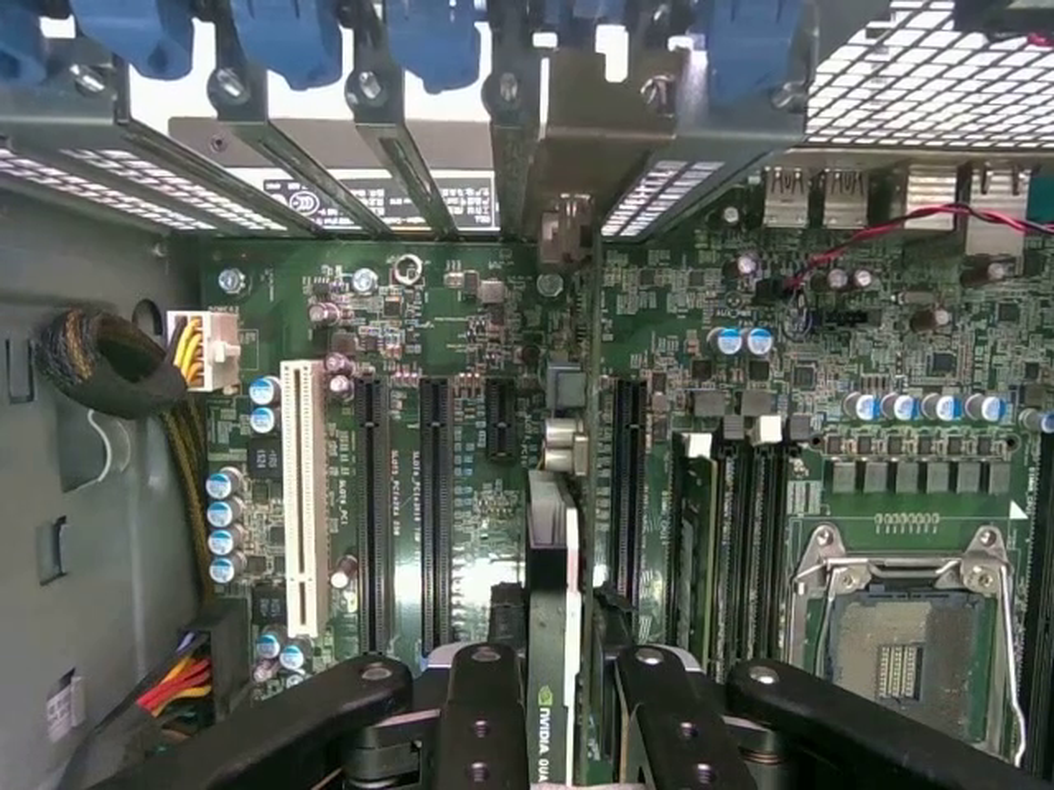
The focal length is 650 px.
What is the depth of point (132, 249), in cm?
17.9
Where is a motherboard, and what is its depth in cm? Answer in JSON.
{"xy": [802, 486], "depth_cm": 21.3}
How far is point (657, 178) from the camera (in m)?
0.126
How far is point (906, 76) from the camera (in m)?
0.120
